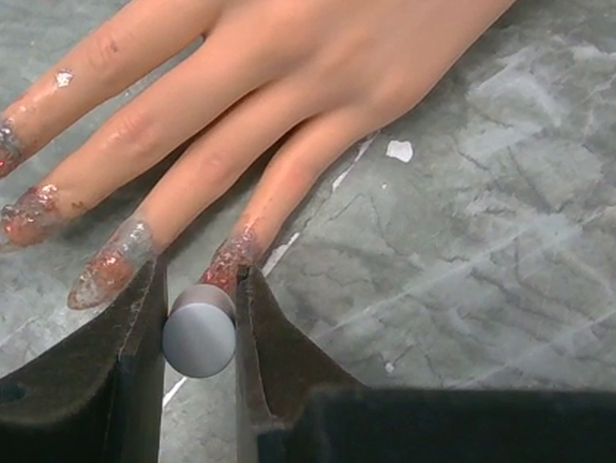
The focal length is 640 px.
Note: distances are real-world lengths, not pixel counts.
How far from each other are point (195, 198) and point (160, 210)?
0.010 meters

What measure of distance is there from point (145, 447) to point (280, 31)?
0.326ft

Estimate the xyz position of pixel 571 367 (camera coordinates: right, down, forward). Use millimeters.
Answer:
(68, 35, 178)

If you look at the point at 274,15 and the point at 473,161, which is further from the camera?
the point at 473,161

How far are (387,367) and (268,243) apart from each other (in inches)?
1.85

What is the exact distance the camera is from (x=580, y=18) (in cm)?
18.4

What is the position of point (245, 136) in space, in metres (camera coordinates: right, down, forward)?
(-0.017, -0.025, 0.167)

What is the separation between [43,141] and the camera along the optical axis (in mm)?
160

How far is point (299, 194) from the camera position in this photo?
0.176 meters

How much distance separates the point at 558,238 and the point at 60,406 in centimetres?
14.8

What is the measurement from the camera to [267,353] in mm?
91

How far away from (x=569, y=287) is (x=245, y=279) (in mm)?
95

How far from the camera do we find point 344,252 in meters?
0.184

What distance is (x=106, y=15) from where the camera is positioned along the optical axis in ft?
0.640

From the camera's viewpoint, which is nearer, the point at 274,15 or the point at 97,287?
the point at 274,15

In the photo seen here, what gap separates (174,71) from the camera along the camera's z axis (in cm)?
16.2

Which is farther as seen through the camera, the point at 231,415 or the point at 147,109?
the point at 231,415

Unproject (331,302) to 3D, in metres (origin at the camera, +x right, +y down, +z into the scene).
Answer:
(0.006, 0.020, 0.184)

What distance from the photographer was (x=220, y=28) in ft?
0.514

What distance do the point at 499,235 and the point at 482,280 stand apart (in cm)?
1.3

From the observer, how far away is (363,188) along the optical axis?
0.185 meters
